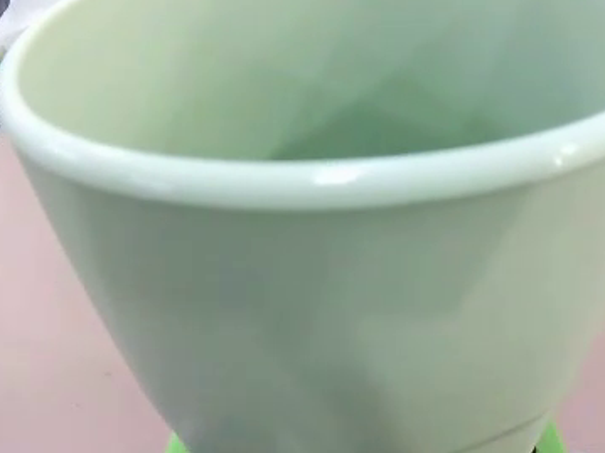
Work out how far pixel (577, 386) is from the camera's viewpoint. (Unit: centimeters) Roughly is fine.
20cm.
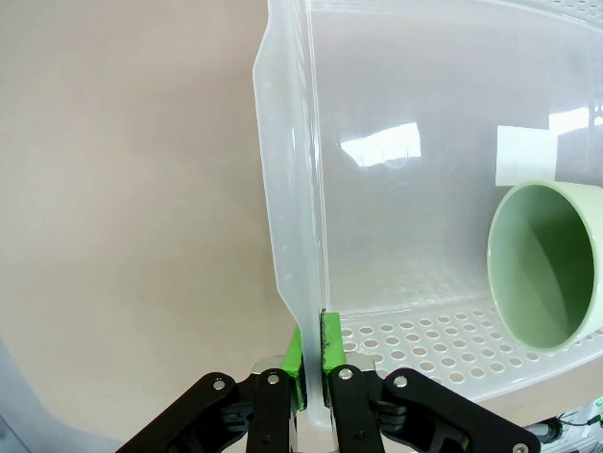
Work out how far pixel (528, 210) is from the camera's viewpoint. (Unit: centimeters) Roughly is fine.
16cm.
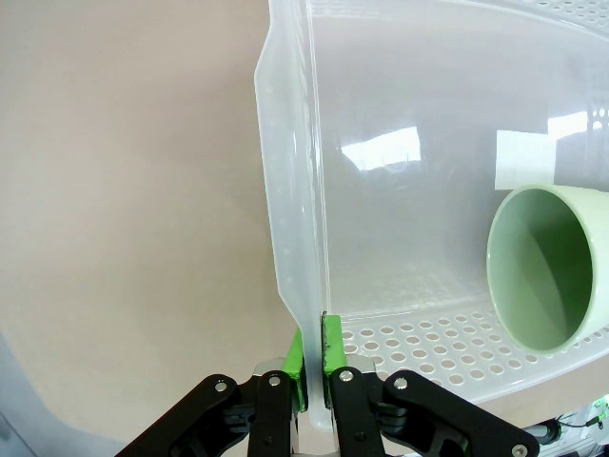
Work out how far pixel (217, 49) is from the camera's viewpoint. (Unit: centimeters) Roughly is fine.
18cm.
